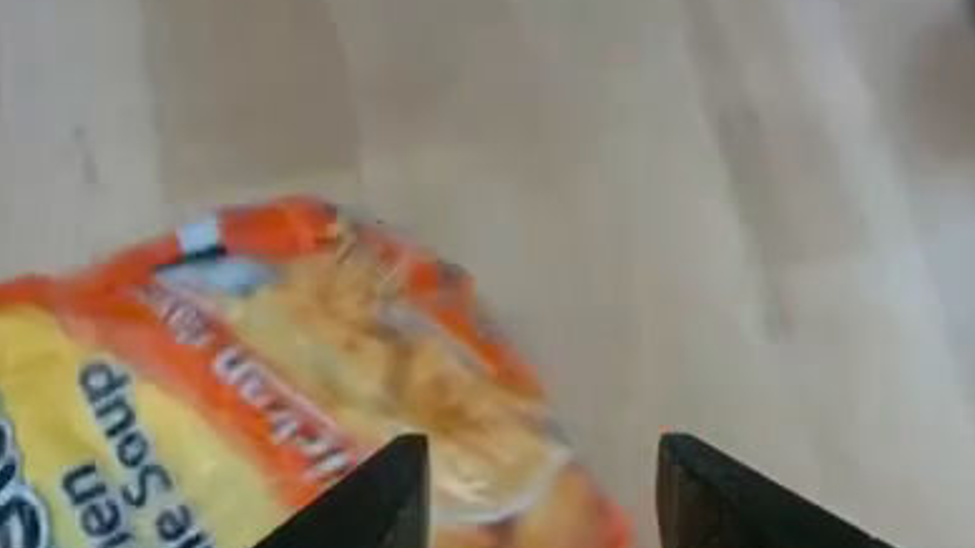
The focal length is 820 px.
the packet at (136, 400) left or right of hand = left
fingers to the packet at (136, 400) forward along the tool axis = 0.037 m
